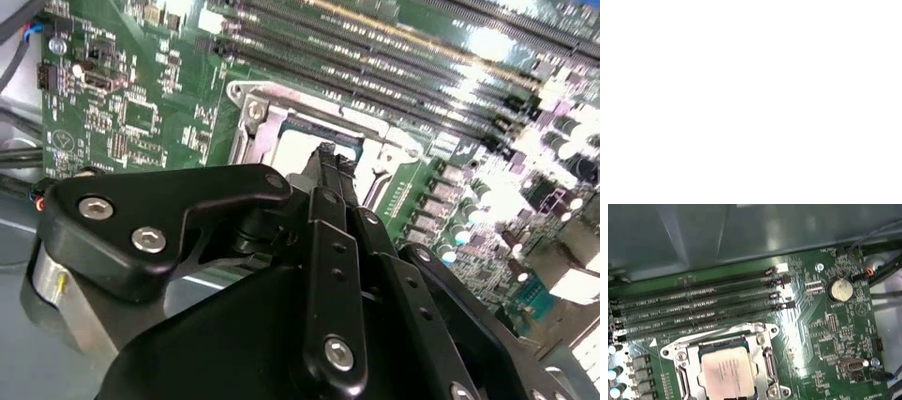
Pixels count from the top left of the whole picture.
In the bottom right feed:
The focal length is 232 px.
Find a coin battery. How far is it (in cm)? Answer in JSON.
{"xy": [840, 289], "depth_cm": 20.0}
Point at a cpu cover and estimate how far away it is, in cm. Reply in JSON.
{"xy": [690, 376], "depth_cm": 19.0}
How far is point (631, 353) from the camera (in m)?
0.191
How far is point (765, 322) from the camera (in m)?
0.200
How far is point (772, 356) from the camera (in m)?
0.196
